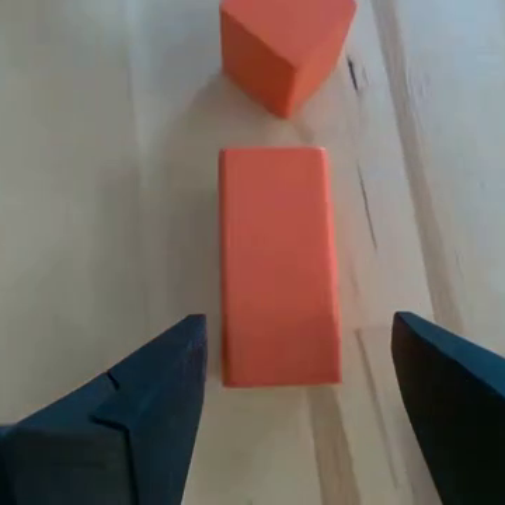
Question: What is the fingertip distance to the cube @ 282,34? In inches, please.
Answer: Roughly 3.2 in.

